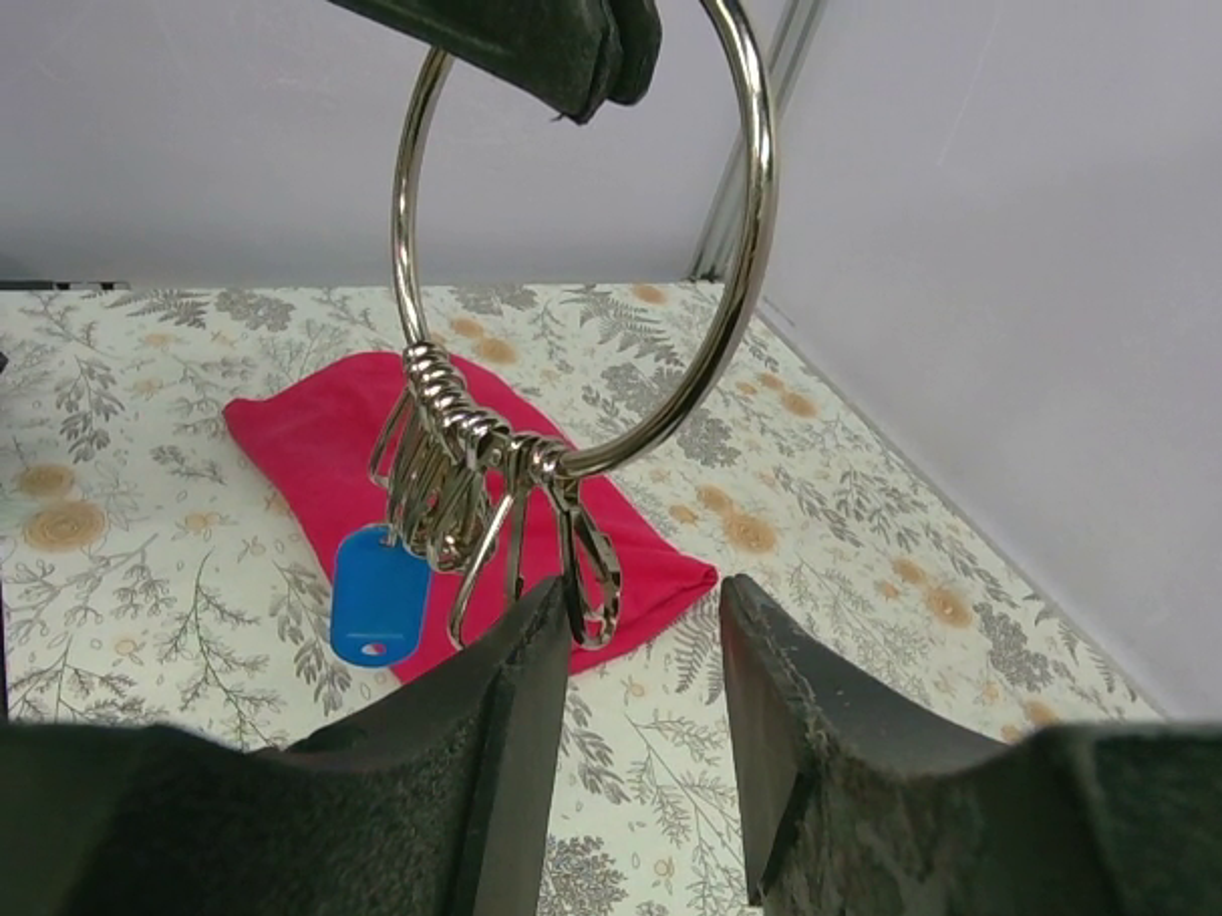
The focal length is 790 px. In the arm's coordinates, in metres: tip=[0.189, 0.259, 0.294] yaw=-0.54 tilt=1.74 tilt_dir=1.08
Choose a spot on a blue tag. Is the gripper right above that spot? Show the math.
Blue tag: pixel (383, 582)
Going straight down, the gripper lands at: (647, 590)
Gap right in the picture ~ -0.053 m
Gap up in the picture ~ 0.026 m
Picture right, in the arm's axes = (cos(yaw), sin(yaw)) = (cos(-0.54), sin(-0.54)) = (0.858, -0.514)
Picture up, in the arm's axes = (-sin(yaw), cos(yaw)) = (0.514, 0.858)
Move = gap right * picture right + gap up * picture up = -0.053 * (0.858, -0.514) + 0.026 * (0.514, 0.858) = (-0.032, 0.050) m
Target = tip + move = (0.189, 0.259) + (-0.032, 0.050) = (0.157, 0.309) m
Distance to move = sqrt((-0.032)**2 + 0.050**2) = 0.059 m
Lined up (within 0.02 m)? 0.059 >= 0.02, so no
